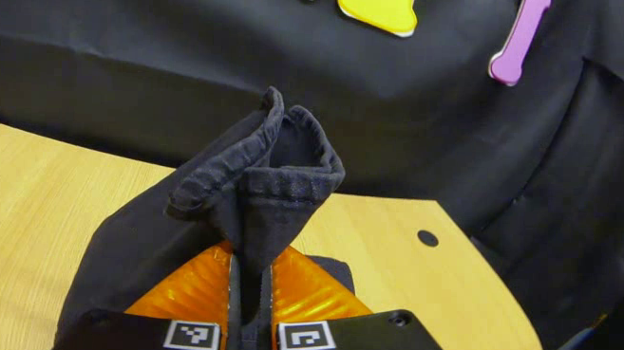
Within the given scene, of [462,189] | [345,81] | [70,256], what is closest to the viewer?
[70,256]

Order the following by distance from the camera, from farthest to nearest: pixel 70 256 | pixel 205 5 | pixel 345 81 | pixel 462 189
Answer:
pixel 462 189, pixel 345 81, pixel 205 5, pixel 70 256

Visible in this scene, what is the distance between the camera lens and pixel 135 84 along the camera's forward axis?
37.8 centimetres

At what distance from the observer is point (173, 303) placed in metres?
0.087

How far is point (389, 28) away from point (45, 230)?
0.585 metres

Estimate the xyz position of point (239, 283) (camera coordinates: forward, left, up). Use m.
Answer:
(0.106, 0.025, -0.047)

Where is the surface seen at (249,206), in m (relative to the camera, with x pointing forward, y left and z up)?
(0.113, 0.023, -0.014)

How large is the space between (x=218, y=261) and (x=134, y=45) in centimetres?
39.6

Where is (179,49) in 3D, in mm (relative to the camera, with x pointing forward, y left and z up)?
(366, 185, 199)

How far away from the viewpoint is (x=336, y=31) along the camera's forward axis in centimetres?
40.9

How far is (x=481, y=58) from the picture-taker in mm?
496

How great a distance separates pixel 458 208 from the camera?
0.823 m

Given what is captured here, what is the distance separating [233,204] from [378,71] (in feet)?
1.394

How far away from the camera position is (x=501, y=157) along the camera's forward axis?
2.415 feet

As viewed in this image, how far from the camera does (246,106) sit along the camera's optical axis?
45.0cm

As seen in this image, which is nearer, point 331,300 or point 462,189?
point 331,300

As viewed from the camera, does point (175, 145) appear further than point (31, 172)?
Yes

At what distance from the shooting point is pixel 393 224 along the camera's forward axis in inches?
22.78

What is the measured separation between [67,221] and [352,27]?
0.507m

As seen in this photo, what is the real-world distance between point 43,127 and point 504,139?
3.388 ft

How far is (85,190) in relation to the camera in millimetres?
337

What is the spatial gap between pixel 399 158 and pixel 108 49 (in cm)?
57.5

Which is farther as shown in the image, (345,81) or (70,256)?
(345,81)
